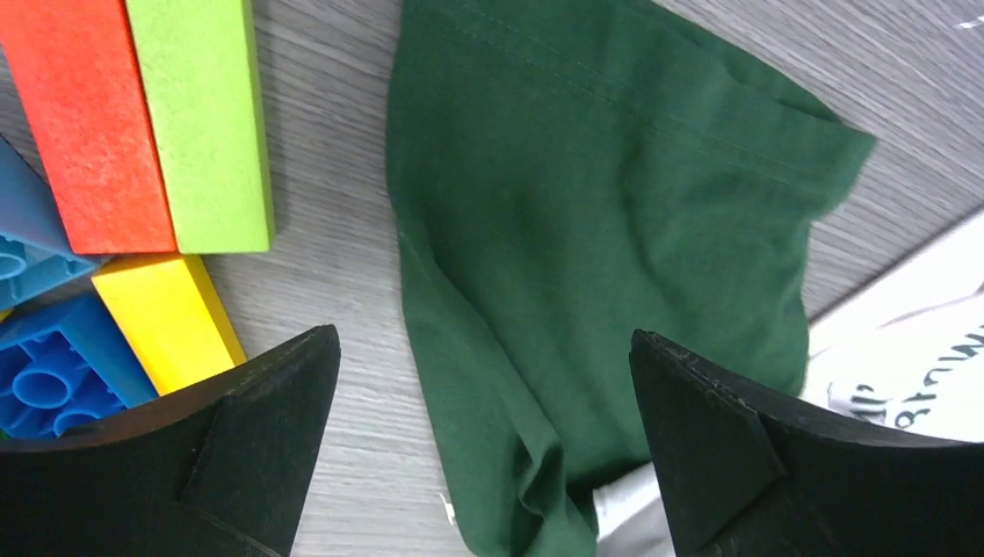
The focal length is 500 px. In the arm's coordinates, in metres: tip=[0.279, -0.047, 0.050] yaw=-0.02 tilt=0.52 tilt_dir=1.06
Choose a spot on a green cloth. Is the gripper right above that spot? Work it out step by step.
Green cloth: at (620, 167)
Spot straight below the gripper: (466, 311)
Gap right in the picture ≈ 0.055 m
Gap up in the picture ≈ 0.044 m
Picture right, in the arm's axes = (cos(yaw), sin(yaw)) = (cos(-0.02), sin(-0.02)) = (1.000, -0.020)
Picture up, in the arm's axes = (-sin(yaw), cos(yaw)) = (0.020, 1.000)
Move = gap right · picture right + gap up · picture up = 0.055 · (1.000, -0.020) + 0.044 · (0.020, 1.000) = (0.056, 0.043) m
Goal = tip + move = (0.279, -0.047) + (0.056, 0.043) = (0.335, -0.004) m
Length of the move = √(0.056² + 0.043²) = 0.071 m
Lined up (within 0.02 m)? 0.071 ≥ 0.02, so no
